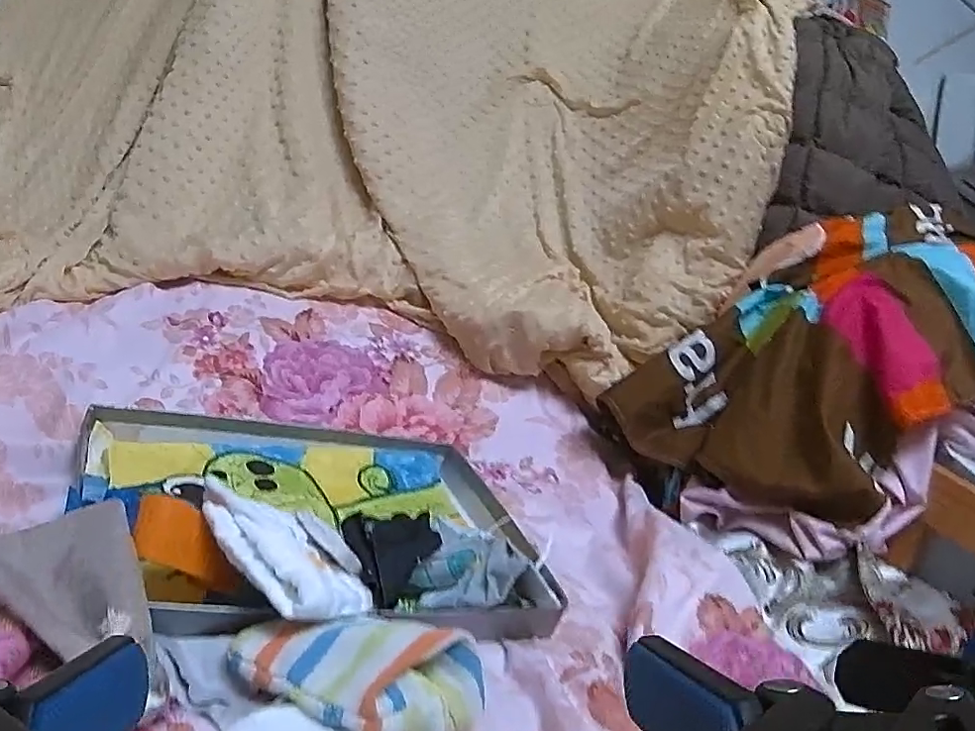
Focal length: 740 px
**How far does the brown multicoloured shirt @ (824, 367) sit from the grey pouch @ (61, 575)? (in cm)**
66.0 cm or so.

**Who's closer to the camera, the brown multicoloured shirt or the black sock?**
That's the black sock.

**ok so the yellow blanket and the white cloth, which one is further away from the camera in this shot**
I think the yellow blanket.

**which of the shallow grey tray and the grey pouch does the camera see from farther away**
I'd go with the shallow grey tray.

